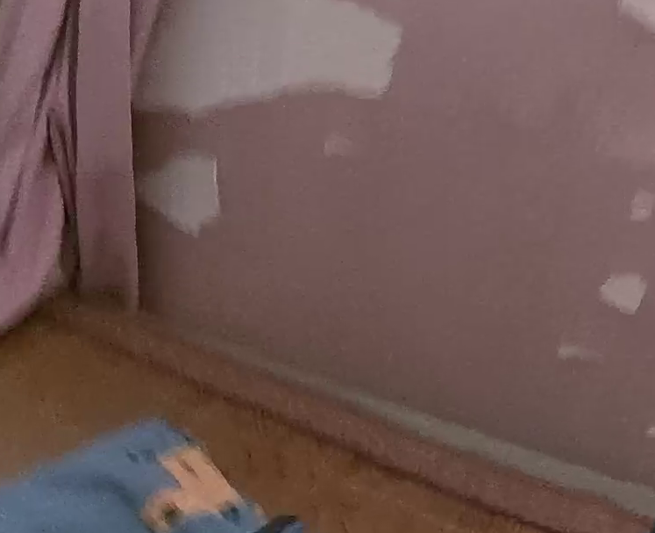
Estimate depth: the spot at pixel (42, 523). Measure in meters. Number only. 0.240
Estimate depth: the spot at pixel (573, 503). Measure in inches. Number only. 14.6
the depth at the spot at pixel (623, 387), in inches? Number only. 16.3
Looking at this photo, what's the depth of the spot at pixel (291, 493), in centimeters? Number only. 35.7
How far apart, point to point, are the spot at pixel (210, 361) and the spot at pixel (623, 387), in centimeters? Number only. 30.3
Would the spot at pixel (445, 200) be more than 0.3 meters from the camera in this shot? Yes.
